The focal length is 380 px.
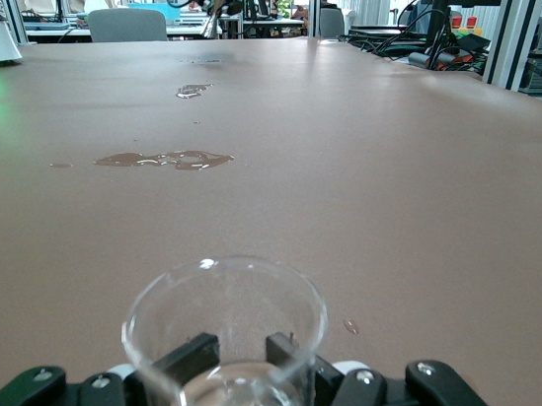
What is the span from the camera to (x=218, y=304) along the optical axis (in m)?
0.187

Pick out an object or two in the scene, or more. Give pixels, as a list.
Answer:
- glass cup (226,340)

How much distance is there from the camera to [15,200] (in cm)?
28.3

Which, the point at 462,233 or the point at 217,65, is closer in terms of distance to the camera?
the point at 462,233

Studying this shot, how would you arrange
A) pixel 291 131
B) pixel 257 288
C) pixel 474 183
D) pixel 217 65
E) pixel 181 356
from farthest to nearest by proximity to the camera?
pixel 217 65 > pixel 291 131 > pixel 474 183 > pixel 257 288 > pixel 181 356

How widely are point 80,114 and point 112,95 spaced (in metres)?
0.120

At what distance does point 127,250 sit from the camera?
0.226m

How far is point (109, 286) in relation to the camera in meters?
0.197

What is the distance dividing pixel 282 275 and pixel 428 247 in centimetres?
9.2

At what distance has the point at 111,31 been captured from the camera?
2.263 meters

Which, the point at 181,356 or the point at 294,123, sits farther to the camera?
the point at 294,123

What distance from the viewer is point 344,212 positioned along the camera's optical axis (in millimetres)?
267

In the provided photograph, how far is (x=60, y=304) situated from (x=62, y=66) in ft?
2.927

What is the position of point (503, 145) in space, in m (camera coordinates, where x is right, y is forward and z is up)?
(0.241, 0.391, 0.060)

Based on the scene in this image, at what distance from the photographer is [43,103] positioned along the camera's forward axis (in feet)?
1.825

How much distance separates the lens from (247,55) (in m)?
1.069

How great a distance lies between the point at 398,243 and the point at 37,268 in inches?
8.23

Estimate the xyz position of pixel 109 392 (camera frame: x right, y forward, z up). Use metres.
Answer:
(-0.045, 0.106, -0.053)
